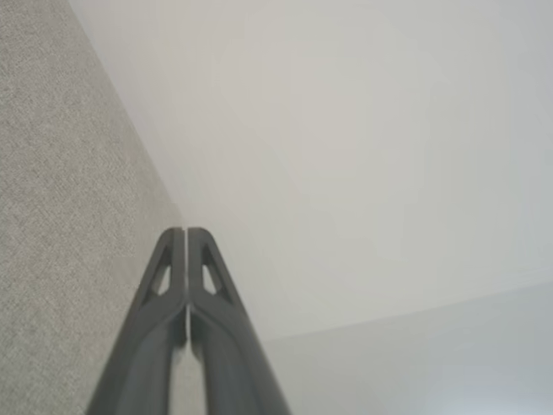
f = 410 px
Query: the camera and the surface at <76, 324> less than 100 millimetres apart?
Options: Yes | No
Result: No
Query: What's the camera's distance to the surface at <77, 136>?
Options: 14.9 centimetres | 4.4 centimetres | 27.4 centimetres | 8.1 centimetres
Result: 27.4 centimetres
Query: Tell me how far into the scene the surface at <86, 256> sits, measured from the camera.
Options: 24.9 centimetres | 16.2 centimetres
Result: 24.9 centimetres
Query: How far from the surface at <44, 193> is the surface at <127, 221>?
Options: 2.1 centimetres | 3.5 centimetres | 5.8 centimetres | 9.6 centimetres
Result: 9.6 centimetres
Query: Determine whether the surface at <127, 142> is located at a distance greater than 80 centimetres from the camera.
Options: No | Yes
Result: No
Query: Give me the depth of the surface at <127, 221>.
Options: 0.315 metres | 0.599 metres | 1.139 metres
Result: 0.315 metres
